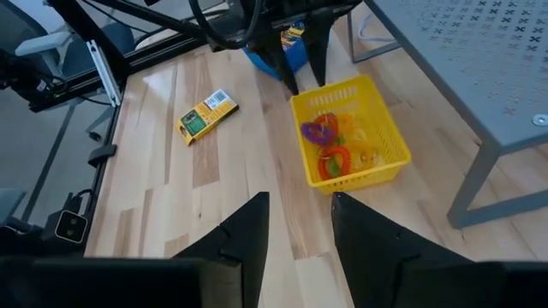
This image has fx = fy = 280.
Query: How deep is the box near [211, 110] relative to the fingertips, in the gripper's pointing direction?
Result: 16.1 inches
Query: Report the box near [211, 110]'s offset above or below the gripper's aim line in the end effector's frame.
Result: 1.8 inches down
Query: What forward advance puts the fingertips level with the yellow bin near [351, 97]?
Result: 12.1 inches
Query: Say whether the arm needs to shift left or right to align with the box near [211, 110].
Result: Left
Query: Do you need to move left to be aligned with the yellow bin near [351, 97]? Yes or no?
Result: No
